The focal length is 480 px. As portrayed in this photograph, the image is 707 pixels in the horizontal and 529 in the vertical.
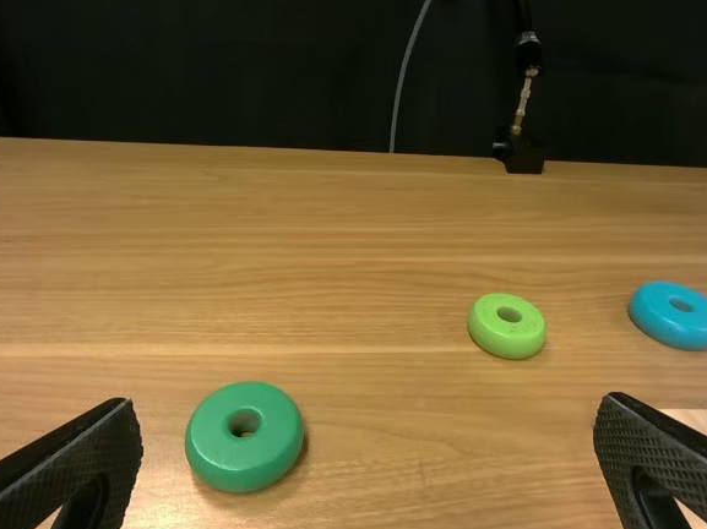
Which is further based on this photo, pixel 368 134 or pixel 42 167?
pixel 368 134

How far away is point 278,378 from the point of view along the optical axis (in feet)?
0.96

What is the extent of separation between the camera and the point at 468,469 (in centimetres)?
24.9

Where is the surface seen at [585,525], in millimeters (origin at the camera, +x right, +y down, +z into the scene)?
(111, 125, 229)

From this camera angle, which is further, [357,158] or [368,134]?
[368,134]

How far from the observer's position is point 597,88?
706 millimetres

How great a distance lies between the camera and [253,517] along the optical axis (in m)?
0.22

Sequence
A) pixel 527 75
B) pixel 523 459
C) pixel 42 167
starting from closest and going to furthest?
pixel 523 459, pixel 42 167, pixel 527 75

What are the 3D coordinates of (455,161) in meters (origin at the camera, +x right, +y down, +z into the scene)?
(0.130, -0.133, 0.608)

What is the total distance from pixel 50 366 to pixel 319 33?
520 mm

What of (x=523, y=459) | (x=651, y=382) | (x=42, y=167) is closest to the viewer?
(x=523, y=459)

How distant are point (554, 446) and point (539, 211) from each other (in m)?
0.30

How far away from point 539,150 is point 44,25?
2.083 feet

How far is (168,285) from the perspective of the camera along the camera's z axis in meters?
0.36

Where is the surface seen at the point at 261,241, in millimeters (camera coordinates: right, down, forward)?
(-79, -20, 416)

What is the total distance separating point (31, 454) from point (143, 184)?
0.47m

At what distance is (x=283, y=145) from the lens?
2.324 ft

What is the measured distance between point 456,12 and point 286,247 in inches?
16.71

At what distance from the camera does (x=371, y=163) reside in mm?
580

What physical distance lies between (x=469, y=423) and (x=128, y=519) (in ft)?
0.58

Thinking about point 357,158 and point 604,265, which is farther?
point 357,158

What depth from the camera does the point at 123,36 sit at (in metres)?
0.61

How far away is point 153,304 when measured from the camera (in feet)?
1.11
